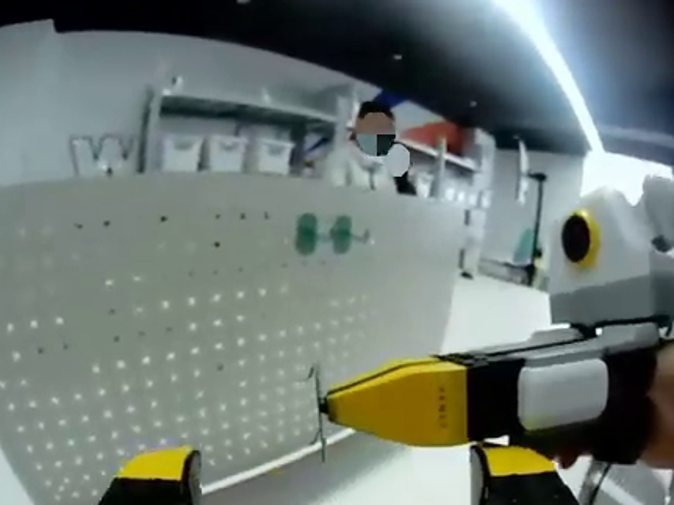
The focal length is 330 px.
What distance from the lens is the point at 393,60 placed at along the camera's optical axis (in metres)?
3.022

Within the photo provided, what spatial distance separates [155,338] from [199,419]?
111mm

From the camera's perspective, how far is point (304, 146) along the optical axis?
311.2 cm

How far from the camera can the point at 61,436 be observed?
20.0 cm

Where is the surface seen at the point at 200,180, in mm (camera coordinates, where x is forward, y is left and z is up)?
(276, 120, 67)

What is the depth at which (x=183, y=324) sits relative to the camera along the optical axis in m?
0.285

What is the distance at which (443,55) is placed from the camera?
281.2cm

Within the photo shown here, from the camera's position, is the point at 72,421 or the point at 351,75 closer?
the point at 72,421

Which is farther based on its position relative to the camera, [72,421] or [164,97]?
[164,97]

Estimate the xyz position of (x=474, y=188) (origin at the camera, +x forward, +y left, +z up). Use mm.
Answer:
(4582, -2026, 992)

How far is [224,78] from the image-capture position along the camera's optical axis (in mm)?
2568

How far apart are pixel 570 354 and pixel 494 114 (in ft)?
15.948

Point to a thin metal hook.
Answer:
(319,416)

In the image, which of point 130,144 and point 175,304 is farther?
point 130,144

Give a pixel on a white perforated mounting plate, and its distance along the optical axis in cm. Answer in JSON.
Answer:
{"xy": [171, 327], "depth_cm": 27.7}

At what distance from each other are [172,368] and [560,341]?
1.033 feet

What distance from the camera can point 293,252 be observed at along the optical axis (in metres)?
0.354

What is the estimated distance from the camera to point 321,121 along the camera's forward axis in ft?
9.055

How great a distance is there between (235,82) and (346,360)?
2.937 m
